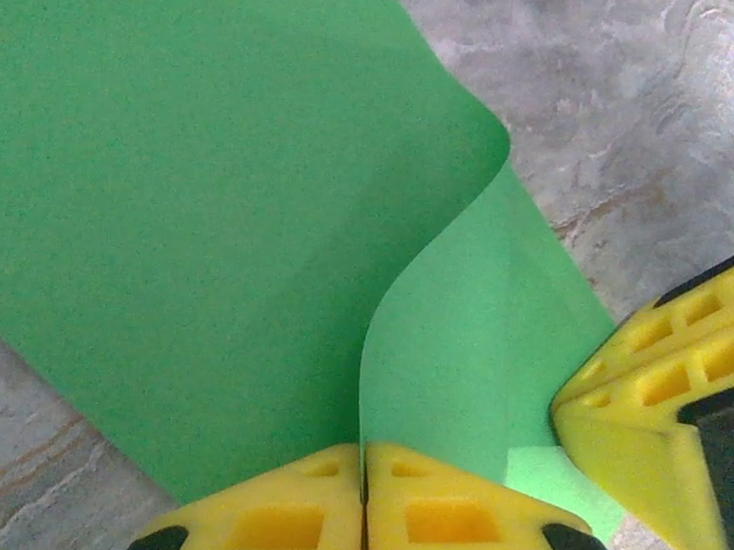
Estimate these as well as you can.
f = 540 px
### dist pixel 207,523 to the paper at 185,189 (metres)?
0.054 metres

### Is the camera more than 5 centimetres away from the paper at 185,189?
yes

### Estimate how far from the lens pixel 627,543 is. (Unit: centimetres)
14.1 centimetres

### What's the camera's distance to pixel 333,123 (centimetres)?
10.5 centimetres

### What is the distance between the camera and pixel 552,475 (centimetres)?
12.6 centimetres

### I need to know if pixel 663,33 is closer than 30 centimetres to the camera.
yes

